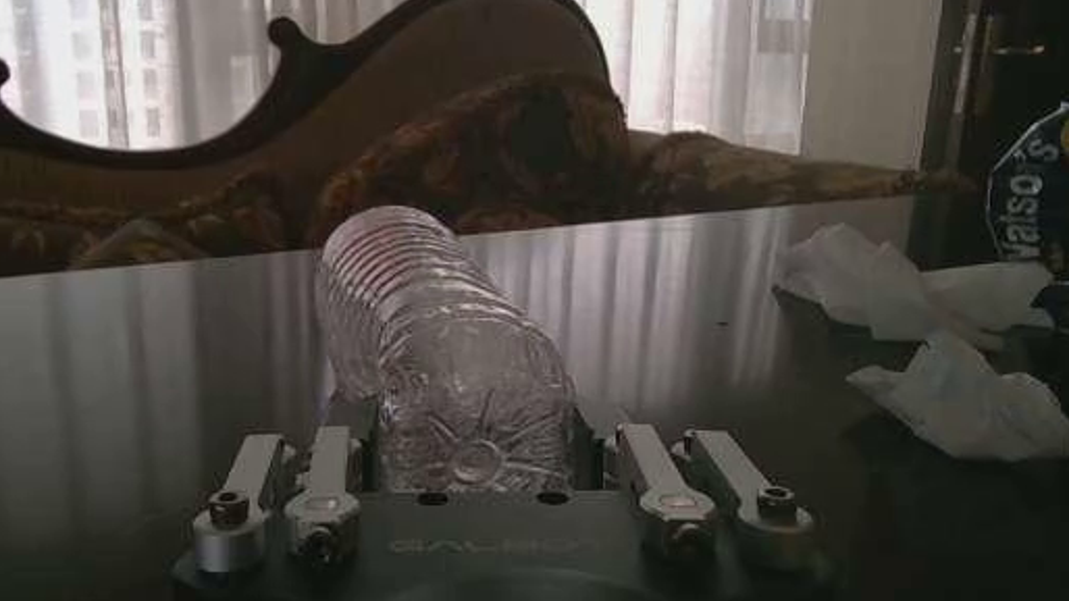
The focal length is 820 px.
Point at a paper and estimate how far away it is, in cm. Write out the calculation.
Location: (972, 410)
Opposite edges: (943, 449), (988, 365)
Apparent size = √((988 - 943)² + (449 - 365)²) = 95 px
True size ≈ 3.1 cm
Distance = focal length · true size / apparent size = 820 · 3.1 / 95 = 26.8 cm
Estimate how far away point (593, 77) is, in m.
1.71
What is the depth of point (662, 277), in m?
0.46
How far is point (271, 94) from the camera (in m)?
1.69
